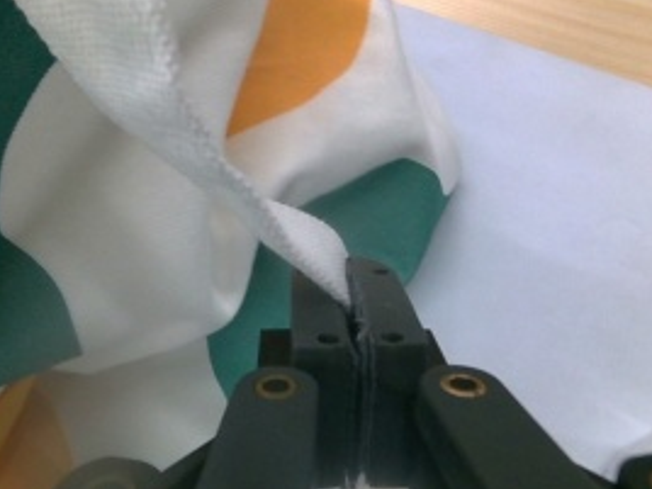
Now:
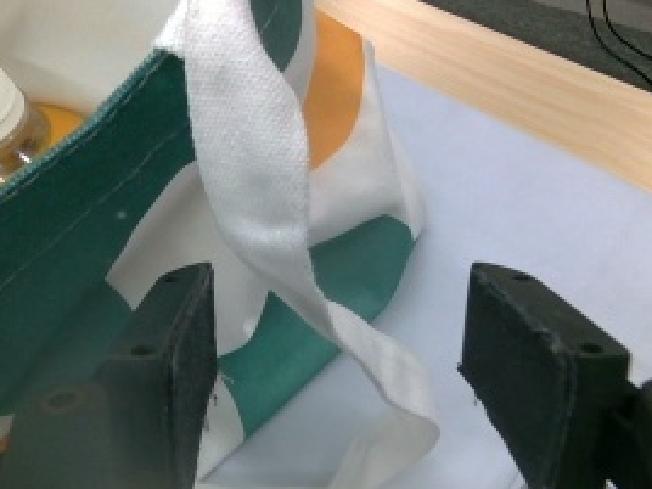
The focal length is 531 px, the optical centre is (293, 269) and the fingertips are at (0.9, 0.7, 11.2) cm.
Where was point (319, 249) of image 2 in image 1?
[323, 202]
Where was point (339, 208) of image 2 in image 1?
[342, 146]
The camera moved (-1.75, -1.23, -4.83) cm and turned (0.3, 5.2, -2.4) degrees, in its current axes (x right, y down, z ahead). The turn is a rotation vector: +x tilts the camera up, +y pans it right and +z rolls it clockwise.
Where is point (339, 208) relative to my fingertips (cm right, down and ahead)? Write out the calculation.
In image 1: (342, 146)
Lens distortion: small
Without the rotation = (342, 146) rotated by (-0.3, -5.2, 2.4) degrees = (299, 151)
Parallax in y = 151 - 208 = -57 px
Pixels from centre = 151 - 269 = -118 px
Depth = (focal length * move down - pixels from centre * move ahead) / parallax = (531 * (-1.23) - (-118) * (-4.83)) / (-57) = (-653.13 - 569.94) / (-57) = -1223.07 / (-57) = 21.5 cm
Right of the camera = (x - centre x) * depth / focal length = (339 - 293) * 21.5 / 531 = 1.9 cm
Down from the camera = (y - centre y) * depth / focal length = (208 - 269) * 21.5 / 531 = -2.5 cm
Offset = (right, down, depth) - fingertips = (1.9, -2.5, 21.5) - (0.9, 0.7, 11.2) = (1.0, -3.2, 10.3) cm
Is that point where the fingertips would close? no
